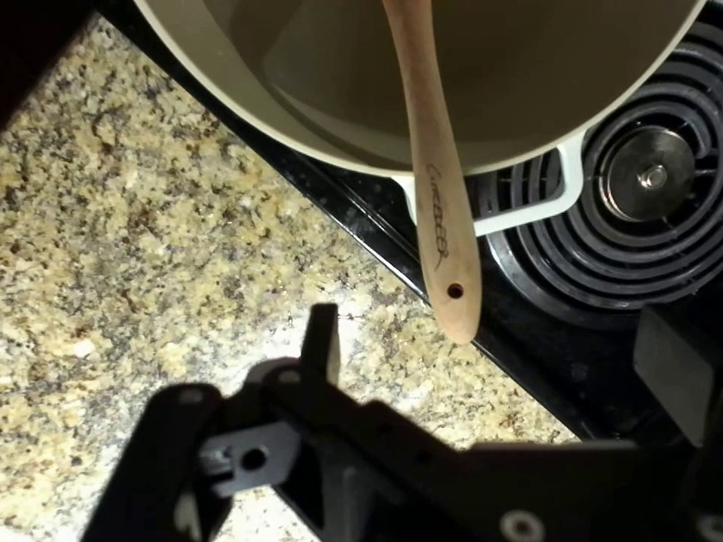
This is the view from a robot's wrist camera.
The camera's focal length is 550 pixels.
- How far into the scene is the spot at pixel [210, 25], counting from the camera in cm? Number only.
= 26.7
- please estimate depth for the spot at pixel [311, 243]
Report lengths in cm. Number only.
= 41.9
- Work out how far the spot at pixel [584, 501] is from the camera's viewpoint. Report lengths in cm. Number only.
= 7.8
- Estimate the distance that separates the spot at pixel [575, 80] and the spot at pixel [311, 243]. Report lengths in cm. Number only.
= 22.2
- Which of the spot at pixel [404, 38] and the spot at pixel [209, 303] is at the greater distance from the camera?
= spot at pixel [209, 303]
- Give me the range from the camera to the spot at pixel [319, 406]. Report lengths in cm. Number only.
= 9.9
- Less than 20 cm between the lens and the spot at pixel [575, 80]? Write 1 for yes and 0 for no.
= 0
